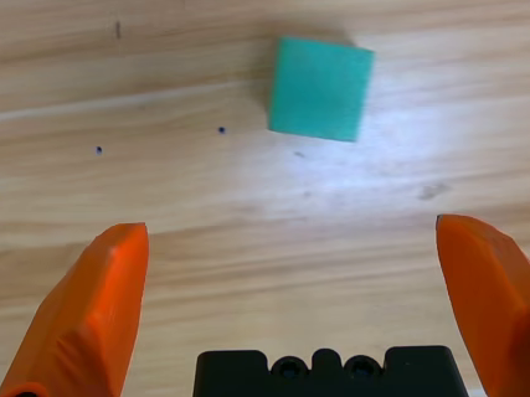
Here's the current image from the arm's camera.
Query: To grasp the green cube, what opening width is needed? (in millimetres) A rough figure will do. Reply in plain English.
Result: The true width of the green cube is 40 mm.
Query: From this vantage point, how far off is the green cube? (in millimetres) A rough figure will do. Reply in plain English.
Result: Along the camera's viewing axis, the green cube is 209 mm out.
